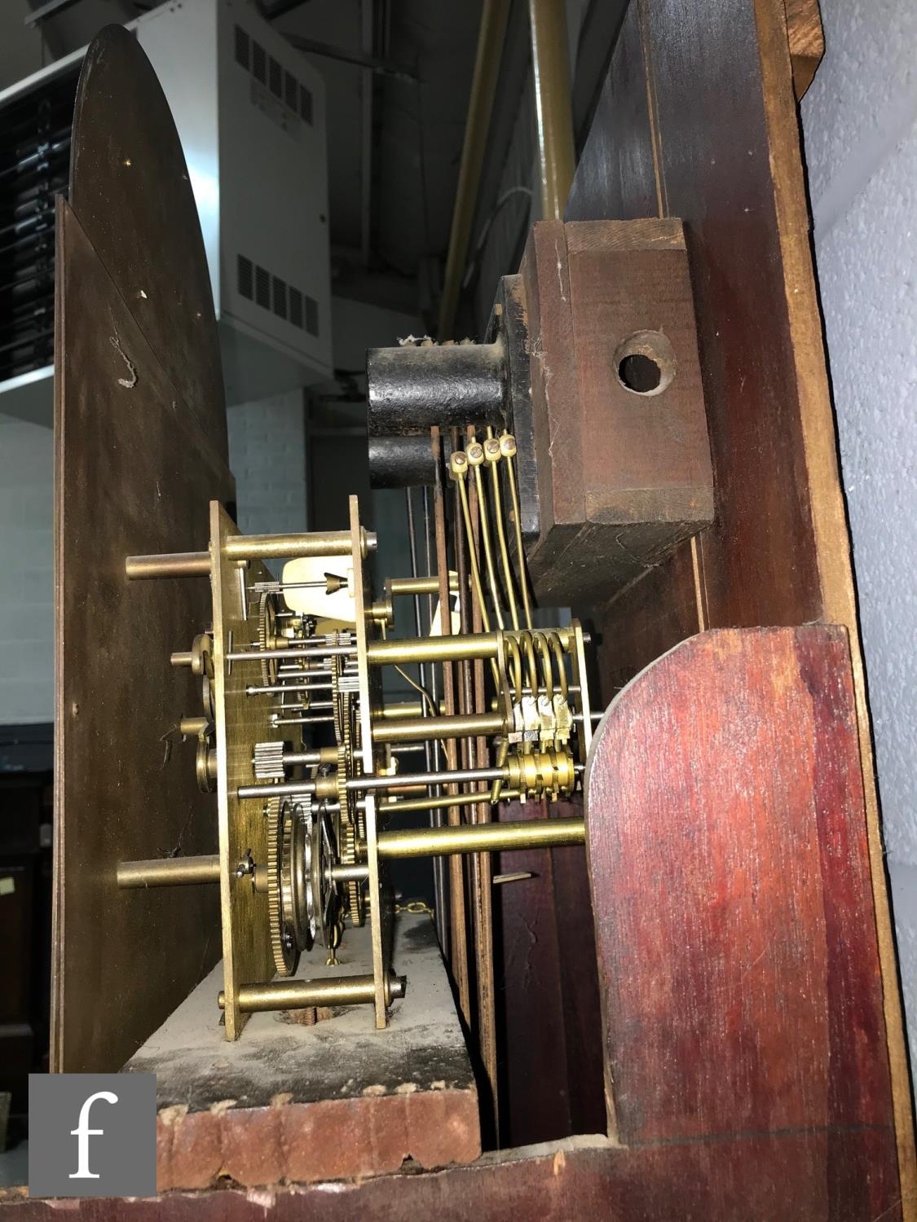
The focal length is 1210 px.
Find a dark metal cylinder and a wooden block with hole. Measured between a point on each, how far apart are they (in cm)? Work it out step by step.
Dark metal cylinder: pixel (434, 388), depth ≈ 48.9 cm
Wooden block with hole: pixel (614, 403), depth ≈ 41.3 cm
Difference across the image ≈ 6.6 cm
Depth difference = 48.9 - 41.3 = 7.6 cm
Distance = √(difference across the image² + depth difference²) = √(6.6² + 7.6²) = 10.1 cm
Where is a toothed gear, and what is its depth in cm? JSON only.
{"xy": [274, 890], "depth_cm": 41.7}
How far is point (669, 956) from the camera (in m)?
0.341
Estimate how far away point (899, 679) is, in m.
0.340
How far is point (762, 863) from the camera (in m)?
0.342
